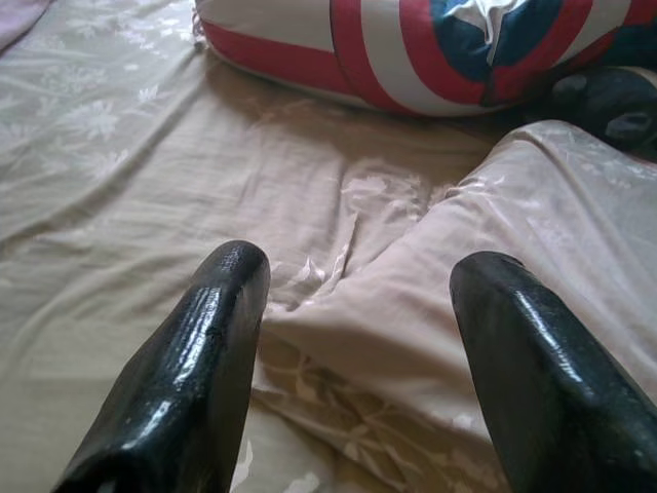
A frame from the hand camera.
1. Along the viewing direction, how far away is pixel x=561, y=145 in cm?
59.1
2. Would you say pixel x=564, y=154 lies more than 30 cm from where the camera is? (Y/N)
Y
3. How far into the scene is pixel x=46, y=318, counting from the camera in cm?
39.0
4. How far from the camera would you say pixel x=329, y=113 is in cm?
71.4
